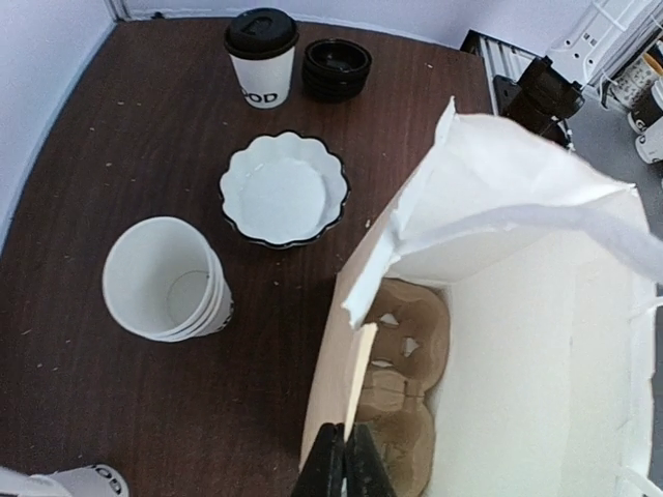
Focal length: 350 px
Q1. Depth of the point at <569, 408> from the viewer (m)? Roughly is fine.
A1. Approx. 0.17m

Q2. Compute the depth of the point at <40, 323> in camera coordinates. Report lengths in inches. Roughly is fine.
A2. Approx. 13in

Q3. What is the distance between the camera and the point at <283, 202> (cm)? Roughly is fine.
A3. Approx. 39cm

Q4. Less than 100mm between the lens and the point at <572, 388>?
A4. No

